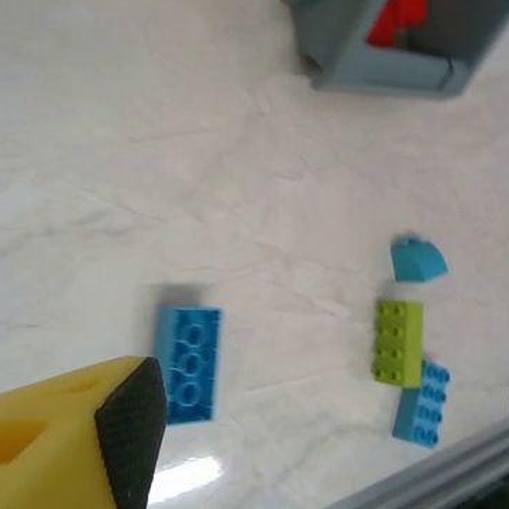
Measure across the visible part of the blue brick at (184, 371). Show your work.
Real size ≈ 6.4 cm
Endpoints: (181, 423), (189, 306)
Size in the image = √((189 − 181)² + (423 − 306)²) = 117 px
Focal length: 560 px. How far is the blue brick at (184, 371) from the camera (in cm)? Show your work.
Depth = focal length × real size ÷ size in the image = 560 × 6.4 ÷ 117 = 30.6 cm
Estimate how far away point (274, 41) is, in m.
0.409
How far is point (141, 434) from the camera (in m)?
0.083
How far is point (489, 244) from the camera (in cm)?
56.1
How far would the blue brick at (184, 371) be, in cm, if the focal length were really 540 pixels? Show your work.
Depth = focal length × real size ÷ size in the image = 540 × 6.4 ÷ 117 = 29.5 cm
